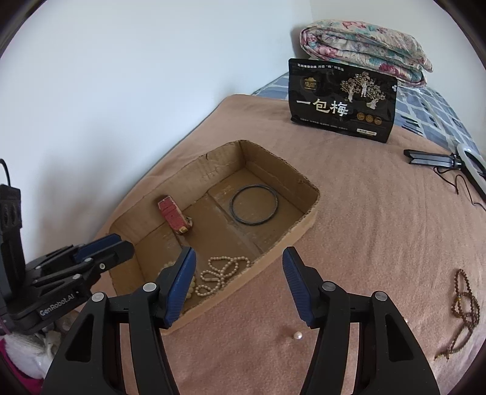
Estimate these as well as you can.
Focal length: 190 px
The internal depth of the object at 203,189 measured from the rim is 2.3 inches.
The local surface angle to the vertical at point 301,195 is 3°.
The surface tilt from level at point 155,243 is 1°.
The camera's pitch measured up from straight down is 40°.
